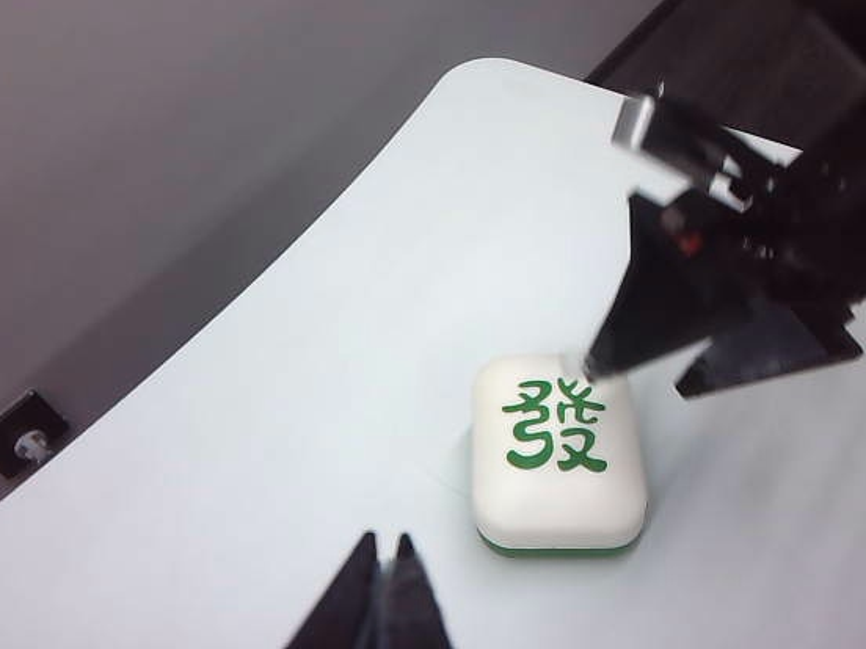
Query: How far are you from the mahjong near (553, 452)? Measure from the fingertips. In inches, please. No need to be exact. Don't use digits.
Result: Eleven inches
